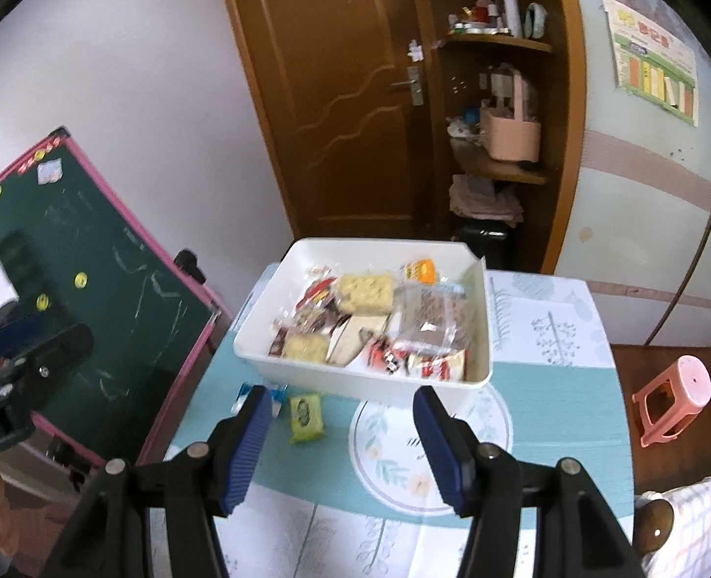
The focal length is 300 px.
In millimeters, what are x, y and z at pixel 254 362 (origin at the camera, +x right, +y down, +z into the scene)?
(-129, 93, 357)

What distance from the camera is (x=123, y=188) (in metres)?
0.674

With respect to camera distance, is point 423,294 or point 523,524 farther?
point 423,294

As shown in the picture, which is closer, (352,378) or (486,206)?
(352,378)

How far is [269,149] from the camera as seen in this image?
1.427 m

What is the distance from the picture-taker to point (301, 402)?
1.184 feet

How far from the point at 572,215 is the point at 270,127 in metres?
1.403

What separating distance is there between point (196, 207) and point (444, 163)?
1104mm

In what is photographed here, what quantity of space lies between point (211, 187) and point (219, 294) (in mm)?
455

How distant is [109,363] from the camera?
1.482 ft

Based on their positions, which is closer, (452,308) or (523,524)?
(523,524)

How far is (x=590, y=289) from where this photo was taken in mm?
862

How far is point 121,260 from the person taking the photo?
1.704 ft

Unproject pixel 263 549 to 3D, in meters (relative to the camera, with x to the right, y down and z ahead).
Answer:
(-0.101, 0.292, 0.230)

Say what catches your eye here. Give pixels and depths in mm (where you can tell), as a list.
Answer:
- pink stool (674, 397)
- white bin (483, 329): 333 mm

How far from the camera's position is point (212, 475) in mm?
63

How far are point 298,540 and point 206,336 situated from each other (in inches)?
22.54

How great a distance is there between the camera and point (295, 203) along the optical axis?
1673mm
